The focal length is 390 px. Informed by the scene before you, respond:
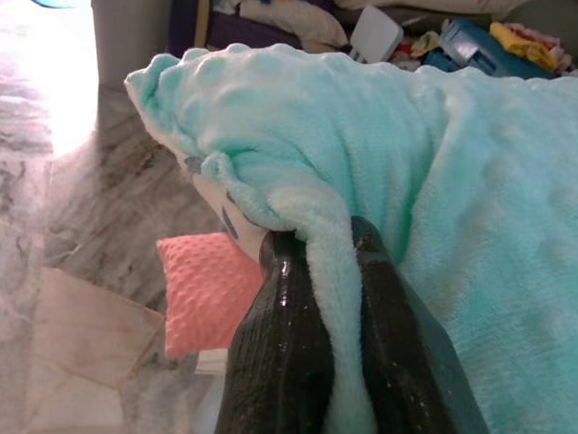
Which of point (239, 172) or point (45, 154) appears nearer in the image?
point (239, 172)

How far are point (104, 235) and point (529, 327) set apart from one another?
4.047 feet

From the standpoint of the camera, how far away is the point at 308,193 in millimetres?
82

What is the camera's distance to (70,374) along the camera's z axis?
0.866 metres

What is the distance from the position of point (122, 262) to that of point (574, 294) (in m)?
1.159

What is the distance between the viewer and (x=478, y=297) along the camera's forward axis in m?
0.090

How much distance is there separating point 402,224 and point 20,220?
128.5cm

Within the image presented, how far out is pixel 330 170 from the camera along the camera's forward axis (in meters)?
0.105

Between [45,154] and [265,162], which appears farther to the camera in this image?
[45,154]

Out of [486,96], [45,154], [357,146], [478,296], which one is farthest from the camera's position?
[45,154]

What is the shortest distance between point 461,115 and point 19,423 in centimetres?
98.4

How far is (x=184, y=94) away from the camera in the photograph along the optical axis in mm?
134

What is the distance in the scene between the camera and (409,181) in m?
0.114

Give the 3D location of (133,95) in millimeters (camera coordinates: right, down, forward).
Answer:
(-60, -47, 151)

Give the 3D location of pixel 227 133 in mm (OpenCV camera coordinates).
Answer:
(-17, -23, 109)

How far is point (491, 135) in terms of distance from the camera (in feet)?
0.415

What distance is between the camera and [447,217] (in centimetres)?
10.7
